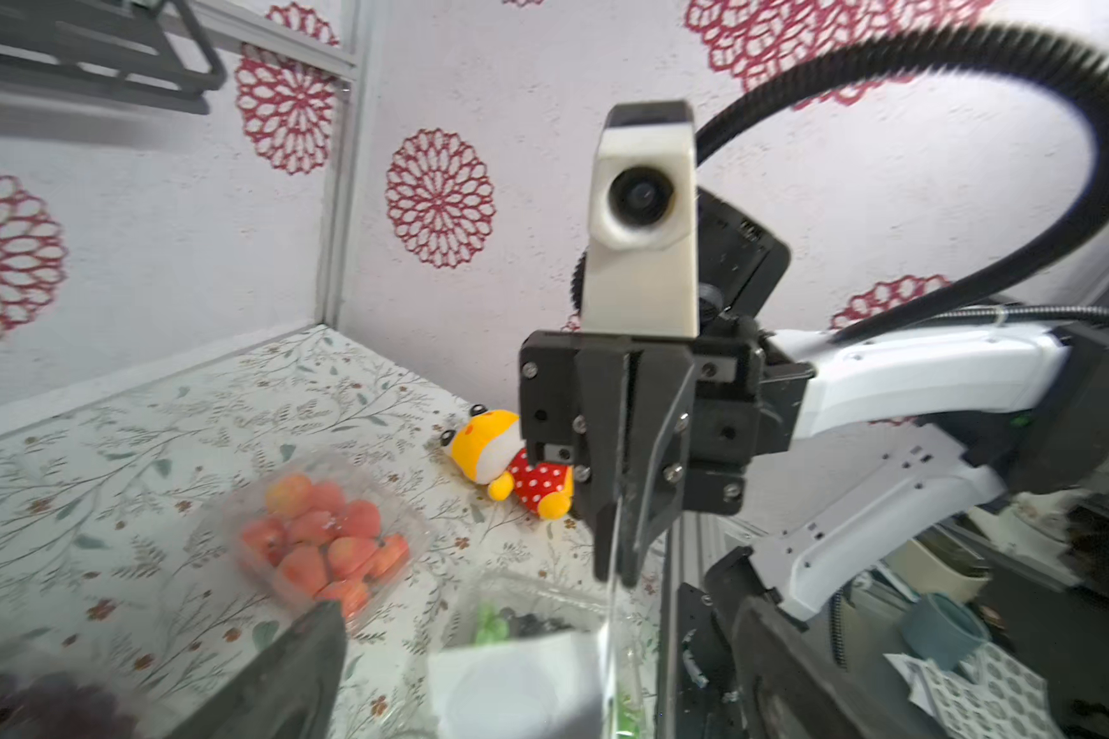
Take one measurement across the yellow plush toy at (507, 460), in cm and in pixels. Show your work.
Real span ≈ 17.6 cm
Endpoints: (467, 422), (564, 515)
Span in pixels = sqrt((564 - 467)^2 + (515 - 422)^2) = 134 px
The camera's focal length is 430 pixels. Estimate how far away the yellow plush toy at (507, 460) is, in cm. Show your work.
Depth = focal length * real span / span in pixels = 430 * 17.6 / 134 = 56.5 cm
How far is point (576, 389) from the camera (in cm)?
16.8
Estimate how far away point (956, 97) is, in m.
0.48
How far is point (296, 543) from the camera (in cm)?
38.9
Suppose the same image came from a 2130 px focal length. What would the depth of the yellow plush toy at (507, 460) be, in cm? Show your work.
Depth = focal length * real span / span in pixels = 2130 * 17.6 / 134 = 279.8 cm
